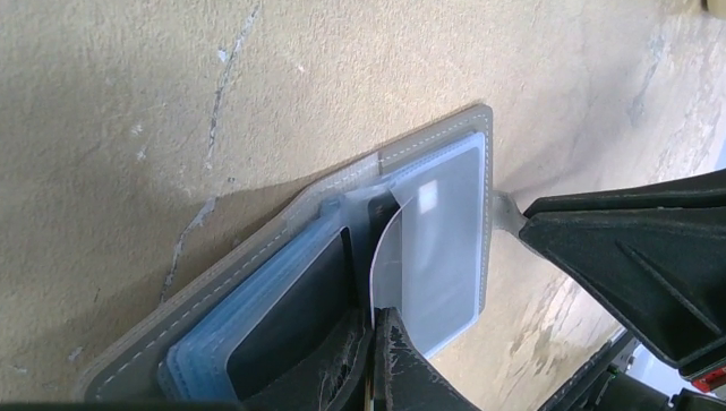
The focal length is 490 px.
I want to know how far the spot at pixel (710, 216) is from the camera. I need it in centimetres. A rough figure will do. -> 16 centimetres
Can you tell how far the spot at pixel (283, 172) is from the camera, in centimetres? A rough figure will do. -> 13 centimetres
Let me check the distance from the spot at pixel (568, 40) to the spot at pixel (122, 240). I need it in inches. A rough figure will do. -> 8 inches
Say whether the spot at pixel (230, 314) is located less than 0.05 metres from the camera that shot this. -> no
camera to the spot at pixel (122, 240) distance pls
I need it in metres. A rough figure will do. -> 0.11 metres
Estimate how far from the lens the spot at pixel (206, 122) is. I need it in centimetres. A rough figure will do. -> 11 centimetres
